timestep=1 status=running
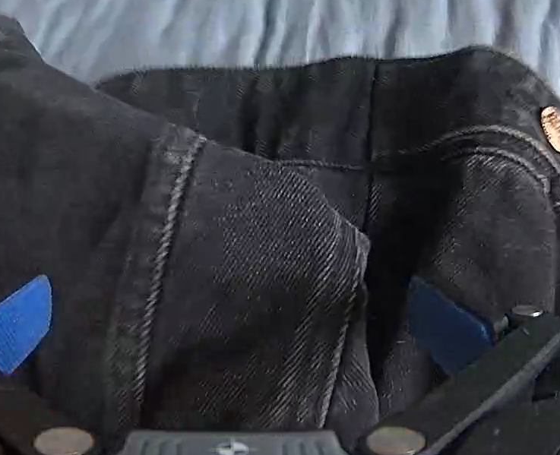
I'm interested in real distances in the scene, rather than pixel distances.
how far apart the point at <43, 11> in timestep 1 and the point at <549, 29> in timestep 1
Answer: Roughly 347 millimetres
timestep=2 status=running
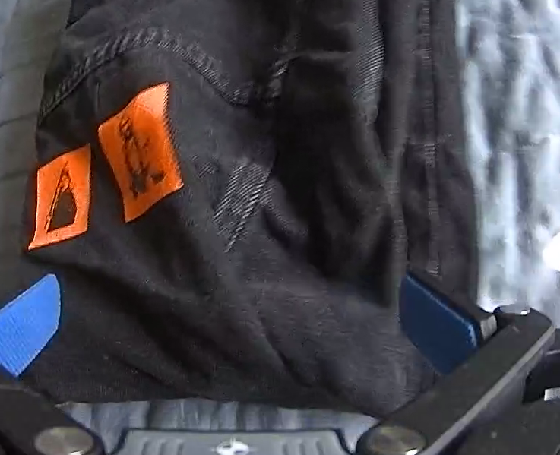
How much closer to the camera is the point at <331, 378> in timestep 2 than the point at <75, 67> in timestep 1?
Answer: 133 millimetres
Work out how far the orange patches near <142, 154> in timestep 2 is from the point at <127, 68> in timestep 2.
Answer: Roughly 47 millimetres
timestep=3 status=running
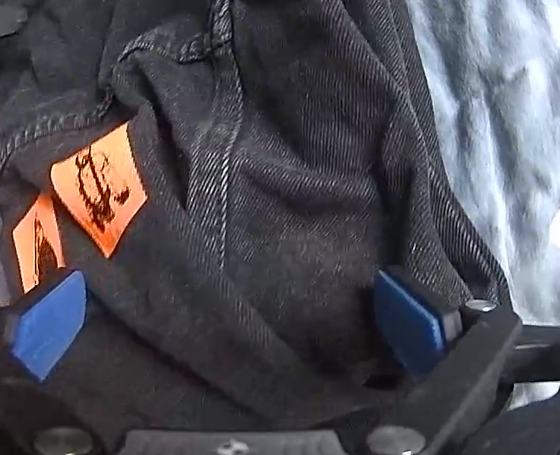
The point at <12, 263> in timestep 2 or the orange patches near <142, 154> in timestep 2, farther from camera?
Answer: The point at <12, 263> in timestep 2
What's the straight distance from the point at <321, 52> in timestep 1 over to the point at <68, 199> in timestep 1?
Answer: Roughly 200 millimetres
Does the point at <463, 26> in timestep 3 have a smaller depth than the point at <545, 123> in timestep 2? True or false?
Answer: True
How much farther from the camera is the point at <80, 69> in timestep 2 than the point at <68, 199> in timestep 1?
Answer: 123 millimetres
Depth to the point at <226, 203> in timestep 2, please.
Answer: Roughly 233 millimetres
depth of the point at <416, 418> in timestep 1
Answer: Roughly 67 millimetres
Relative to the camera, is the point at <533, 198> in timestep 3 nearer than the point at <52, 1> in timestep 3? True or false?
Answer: True
